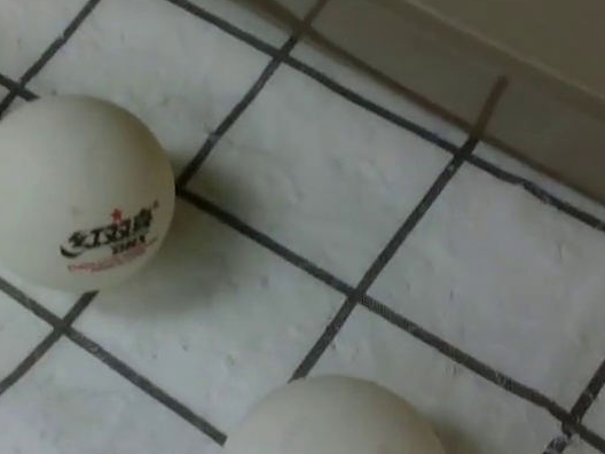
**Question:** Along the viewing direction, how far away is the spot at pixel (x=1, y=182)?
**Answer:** Around 193 millimeters.

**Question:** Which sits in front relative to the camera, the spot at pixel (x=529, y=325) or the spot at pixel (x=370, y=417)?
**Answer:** The spot at pixel (x=370, y=417) is in front.

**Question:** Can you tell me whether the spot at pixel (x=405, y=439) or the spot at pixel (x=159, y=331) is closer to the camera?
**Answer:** The closer one is the spot at pixel (x=405, y=439).

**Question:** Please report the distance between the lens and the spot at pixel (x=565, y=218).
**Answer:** That's 219 millimeters.

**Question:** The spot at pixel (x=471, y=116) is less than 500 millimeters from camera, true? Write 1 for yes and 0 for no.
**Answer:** 1

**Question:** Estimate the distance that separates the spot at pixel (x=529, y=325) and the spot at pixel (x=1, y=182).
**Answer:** 106 millimeters or so.

